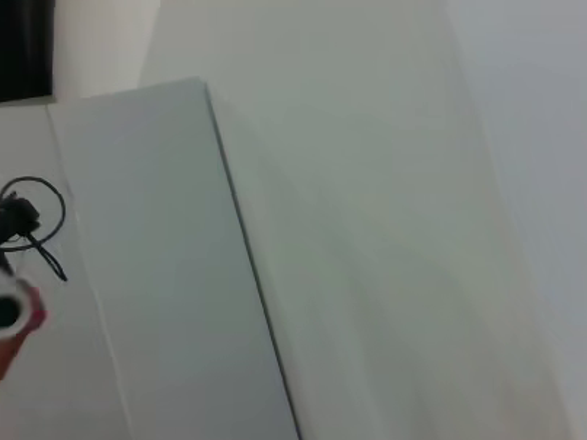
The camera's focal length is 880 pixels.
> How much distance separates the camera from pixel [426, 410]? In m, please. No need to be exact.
1.13 m
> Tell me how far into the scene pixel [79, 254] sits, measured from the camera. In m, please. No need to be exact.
1.63 m
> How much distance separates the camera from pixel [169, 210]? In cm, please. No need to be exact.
169 cm
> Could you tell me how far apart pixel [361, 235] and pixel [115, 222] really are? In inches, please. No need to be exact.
24 in
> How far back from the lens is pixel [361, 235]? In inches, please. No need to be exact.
48 in
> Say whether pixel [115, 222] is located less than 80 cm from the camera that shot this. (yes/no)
no
